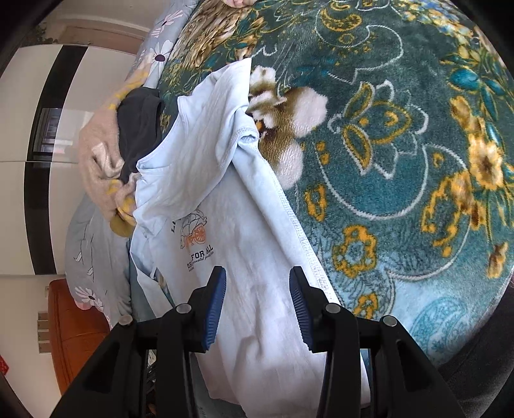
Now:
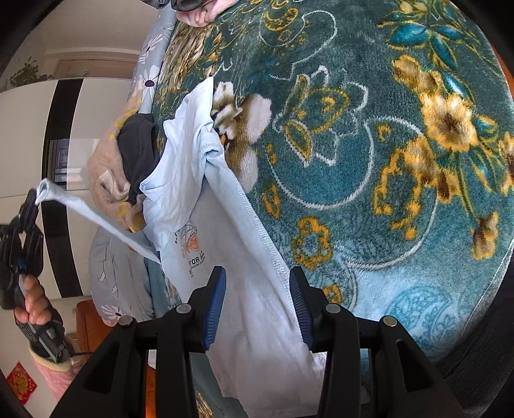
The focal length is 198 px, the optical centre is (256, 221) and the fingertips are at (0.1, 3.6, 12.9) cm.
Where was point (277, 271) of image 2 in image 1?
[316, 277]
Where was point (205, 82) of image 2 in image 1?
[241, 63]
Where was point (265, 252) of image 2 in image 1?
[304, 257]
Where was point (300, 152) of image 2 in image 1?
[358, 159]
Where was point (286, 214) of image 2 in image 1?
[332, 219]
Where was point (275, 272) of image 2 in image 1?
[314, 278]
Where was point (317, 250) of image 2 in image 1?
[361, 259]
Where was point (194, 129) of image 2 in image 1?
[228, 109]
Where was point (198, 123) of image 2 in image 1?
[233, 104]
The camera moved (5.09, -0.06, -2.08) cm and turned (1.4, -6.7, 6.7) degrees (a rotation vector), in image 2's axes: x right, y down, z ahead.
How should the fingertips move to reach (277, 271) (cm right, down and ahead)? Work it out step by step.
In image 1: (316, 277)
Lens distortion: small
Corrected for the turn = (316, 277) rotated by (-1.4, 6.7, -6.7) degrees = (350, 276)
Parallax in x = 350 - 277 = 73 px
Pixels from centre = 350 - 256 = 94 px
Depth = (focal length * move right - pixels from centre * move ahead) / parallax = (198 * 5.09 - 94 * (-2.08)) / 73 = (1007.82 - (-195.52)) / 73 = 1203.34 / 73 = 16.5 cm
Right of the camera = (x - centre x) * depth / focal length = (277 - 256) * 16.5 / 198 = 1.8 cm
Down from the camera = (y - centre y) * depth / focal length = (271 - 221) * 16.5 / 198 = 4.2 cm
From the fingertips = (right, down, depth) - fingertips = (1.8, 4.2, 16.5) - (0.1, 3.6, 12.9) = (1.7, 0.6, 3.6) cm
Would the fingertips close on that exact spot? no
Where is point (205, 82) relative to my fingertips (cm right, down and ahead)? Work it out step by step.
In image 1: (241, 63)
Lens distortion: too large to triangulate
Depth by eye: about 20.8 cm
Right of the camera: about -6.8 cm
Down from the camera: about -18.3 cm
From the fingertips = (right, down, depth) - fingertips = (-6.8, -18.3, 20.8) - (0.1, 3.6, 12.9) = (-6.9, -21.9, 7.9) cm
Would the fingertips close on that exact spot? no
